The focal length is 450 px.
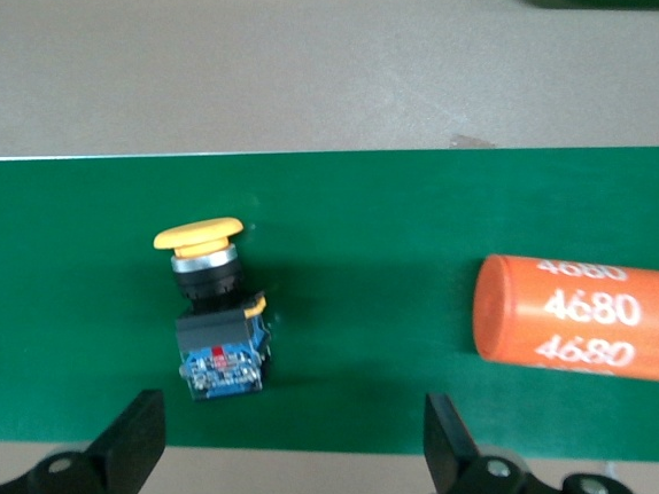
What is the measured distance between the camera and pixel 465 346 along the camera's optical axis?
0.208m

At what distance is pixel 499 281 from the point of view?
17.7 centimetres

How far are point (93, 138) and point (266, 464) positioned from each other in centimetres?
24.6

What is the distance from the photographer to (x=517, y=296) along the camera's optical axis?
0.553ft

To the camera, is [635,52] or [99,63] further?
[99,63]

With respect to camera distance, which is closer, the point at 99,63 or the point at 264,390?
the point at 264,390

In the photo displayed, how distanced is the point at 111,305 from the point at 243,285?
0.067 m

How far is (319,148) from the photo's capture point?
274 mm

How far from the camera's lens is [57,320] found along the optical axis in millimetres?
219

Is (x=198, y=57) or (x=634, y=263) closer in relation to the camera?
(x=634, y=263)

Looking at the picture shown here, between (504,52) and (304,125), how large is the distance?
0.126m

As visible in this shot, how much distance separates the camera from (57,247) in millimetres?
213

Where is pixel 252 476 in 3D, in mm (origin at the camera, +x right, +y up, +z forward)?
(-53, -158, 304)

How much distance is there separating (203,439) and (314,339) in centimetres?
7.7

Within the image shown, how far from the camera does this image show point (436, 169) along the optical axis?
198 mm

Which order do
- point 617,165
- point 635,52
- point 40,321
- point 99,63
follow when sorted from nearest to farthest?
1. point 617,165
2. point 40,321
3. point 635,52
4. point 99,63

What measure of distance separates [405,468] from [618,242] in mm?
196

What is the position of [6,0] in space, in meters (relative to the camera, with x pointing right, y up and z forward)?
(-0.203, 0.155, 0.275)

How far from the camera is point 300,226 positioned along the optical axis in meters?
0.206

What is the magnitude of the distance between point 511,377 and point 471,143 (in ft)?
0.450

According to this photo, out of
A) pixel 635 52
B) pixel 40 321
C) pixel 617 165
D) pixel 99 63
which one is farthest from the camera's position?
pixel 99 63

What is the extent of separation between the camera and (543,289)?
0.556ft

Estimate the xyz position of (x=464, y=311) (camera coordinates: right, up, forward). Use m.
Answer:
(0.062, -0.030, 0.206)
